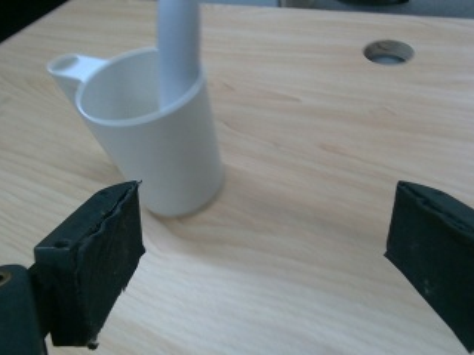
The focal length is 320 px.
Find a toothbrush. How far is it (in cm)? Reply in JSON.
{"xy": [182, 36], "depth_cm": 17.5}
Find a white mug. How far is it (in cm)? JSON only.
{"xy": [157, 141], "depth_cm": 18.1}
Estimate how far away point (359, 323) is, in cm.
17.8
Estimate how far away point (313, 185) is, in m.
0.24
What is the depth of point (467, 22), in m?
0.35
